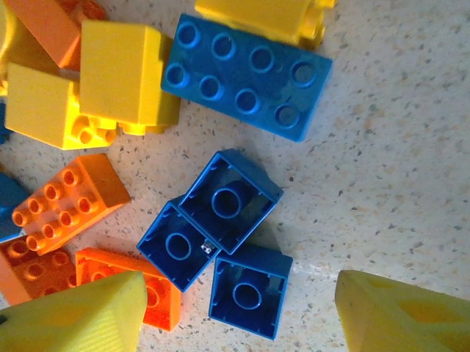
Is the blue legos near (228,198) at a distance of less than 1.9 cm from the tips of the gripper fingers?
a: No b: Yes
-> a
